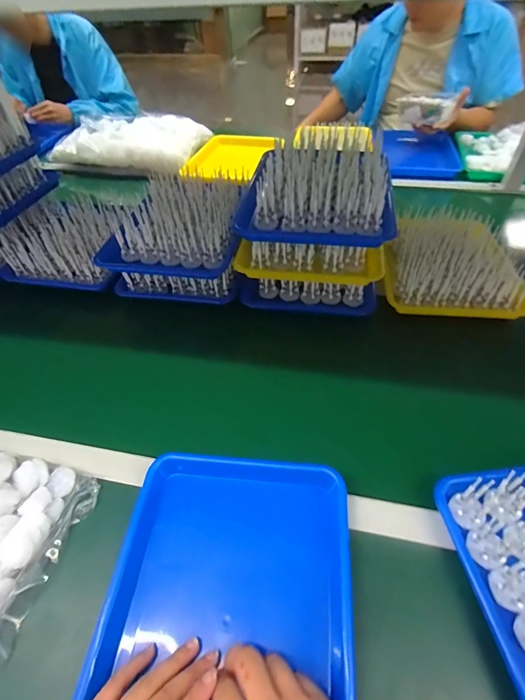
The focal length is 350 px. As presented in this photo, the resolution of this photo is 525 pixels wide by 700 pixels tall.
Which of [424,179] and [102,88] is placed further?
[102,88]

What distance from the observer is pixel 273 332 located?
0.78 m

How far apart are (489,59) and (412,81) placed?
0.733 feet

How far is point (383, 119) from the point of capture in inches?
50.48

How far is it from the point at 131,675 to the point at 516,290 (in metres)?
0.74

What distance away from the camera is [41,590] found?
390 millimetres

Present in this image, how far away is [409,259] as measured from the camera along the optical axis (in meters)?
0.66

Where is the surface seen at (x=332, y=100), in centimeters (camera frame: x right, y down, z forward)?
(27.4, -98.3, 139.0)

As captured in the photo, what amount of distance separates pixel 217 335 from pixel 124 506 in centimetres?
40.9

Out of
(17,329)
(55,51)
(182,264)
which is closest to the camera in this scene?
(182,264)

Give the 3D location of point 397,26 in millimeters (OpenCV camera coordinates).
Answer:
(433, -1038, 1134)

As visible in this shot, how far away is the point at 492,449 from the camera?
0.62 meters

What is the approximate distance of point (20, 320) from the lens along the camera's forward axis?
74.7 centimetres

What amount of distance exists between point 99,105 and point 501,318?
1481mm

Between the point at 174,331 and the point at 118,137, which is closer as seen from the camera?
the point at 174,331

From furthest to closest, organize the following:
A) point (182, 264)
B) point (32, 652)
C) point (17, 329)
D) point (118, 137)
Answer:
point (118, 137), point (17, 329), point (182, 264), point (32, 652)

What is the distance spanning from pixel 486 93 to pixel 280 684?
1594mm

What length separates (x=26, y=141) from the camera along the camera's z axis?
2.593 feet

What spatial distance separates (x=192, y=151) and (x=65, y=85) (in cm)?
76.6

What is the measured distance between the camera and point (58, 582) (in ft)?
1.30

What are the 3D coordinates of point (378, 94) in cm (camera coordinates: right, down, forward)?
(41.5, -91.4, 126.4)

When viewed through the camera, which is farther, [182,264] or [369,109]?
[369,109]

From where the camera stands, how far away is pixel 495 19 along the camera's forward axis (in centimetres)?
104.2
